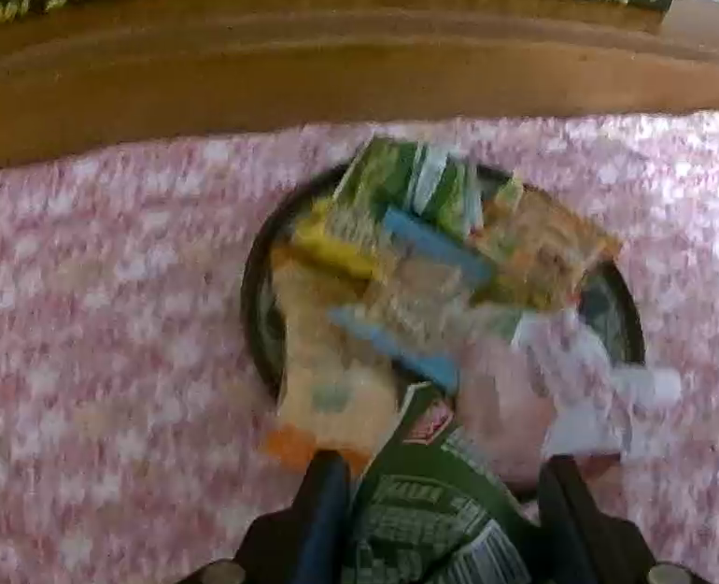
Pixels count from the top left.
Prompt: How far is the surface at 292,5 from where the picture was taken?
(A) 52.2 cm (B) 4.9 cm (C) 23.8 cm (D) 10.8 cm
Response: (C) 23.8 cm

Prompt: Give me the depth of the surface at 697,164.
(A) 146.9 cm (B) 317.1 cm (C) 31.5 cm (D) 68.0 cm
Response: (C) 31.5 cm

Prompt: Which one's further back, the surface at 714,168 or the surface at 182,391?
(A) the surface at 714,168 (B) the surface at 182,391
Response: (A) the surface at 714,168

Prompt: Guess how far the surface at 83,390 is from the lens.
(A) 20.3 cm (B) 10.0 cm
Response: (A) 20.3 cm

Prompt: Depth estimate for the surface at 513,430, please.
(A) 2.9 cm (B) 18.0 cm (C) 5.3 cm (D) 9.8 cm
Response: (B) 18.0 cm

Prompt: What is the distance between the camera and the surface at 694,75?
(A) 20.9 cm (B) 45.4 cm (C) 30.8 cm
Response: (C) 30.8 cm

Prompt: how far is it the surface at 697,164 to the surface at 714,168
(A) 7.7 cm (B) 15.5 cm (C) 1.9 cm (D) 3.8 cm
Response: (C) 1.9 cm

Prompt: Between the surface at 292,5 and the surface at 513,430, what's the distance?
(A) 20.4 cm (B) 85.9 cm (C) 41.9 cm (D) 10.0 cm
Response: (A) 20.4 cm

